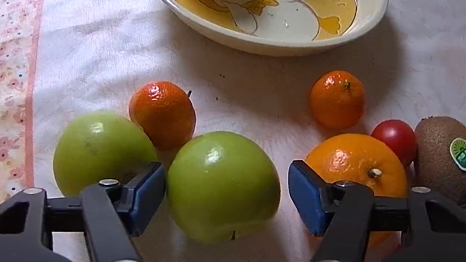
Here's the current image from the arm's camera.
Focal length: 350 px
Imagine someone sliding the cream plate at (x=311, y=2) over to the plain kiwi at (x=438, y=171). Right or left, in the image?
Right.

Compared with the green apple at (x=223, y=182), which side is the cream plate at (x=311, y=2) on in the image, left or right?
Right.

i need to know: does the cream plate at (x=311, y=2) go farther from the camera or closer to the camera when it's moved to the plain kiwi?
Closer.

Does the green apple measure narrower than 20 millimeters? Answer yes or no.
No.

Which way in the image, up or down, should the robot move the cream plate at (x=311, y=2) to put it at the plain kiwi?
Down.

